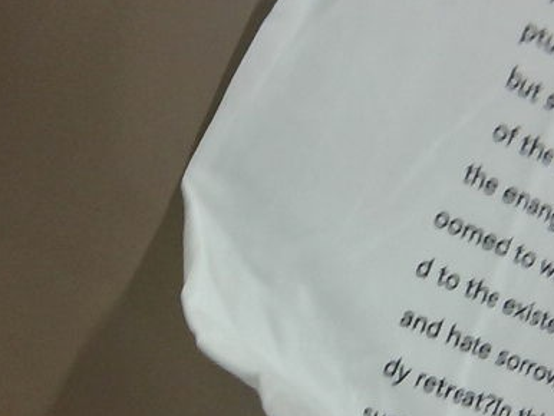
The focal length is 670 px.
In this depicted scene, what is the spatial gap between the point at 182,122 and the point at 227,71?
2.7 centimetres

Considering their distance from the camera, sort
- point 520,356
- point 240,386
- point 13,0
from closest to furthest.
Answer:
1. point 13,0
2. point 240,386
3. point 520,356

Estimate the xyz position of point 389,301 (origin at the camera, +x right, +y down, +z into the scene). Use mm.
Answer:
(47, 39, 277)

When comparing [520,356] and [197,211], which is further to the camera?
[520,356]

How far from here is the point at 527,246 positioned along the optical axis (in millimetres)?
291

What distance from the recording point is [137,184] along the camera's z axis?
261mm

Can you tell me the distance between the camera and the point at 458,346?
0.930 ft

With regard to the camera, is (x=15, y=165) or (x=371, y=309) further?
(x=371, y=309)

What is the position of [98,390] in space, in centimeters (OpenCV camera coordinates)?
(-6.9, 7.1, 25.7)

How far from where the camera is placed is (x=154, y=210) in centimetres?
26.3

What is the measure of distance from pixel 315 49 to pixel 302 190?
0.057m

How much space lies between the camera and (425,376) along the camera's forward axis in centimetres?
28.0

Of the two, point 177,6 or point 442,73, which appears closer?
point 177,6

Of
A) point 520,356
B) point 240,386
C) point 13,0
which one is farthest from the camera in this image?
point 520,356

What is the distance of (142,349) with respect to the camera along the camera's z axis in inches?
10.26

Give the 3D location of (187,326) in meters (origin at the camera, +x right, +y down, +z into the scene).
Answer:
(-0.036, 0.047, 0.264)

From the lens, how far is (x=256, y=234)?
26.9 cm

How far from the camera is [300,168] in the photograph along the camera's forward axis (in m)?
0.271

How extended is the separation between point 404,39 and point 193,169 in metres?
0.103

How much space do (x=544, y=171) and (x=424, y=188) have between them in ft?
0.188

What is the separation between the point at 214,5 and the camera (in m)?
0.265

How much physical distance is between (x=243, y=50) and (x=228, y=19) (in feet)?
0.044

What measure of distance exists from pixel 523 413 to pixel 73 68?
0.776 ft
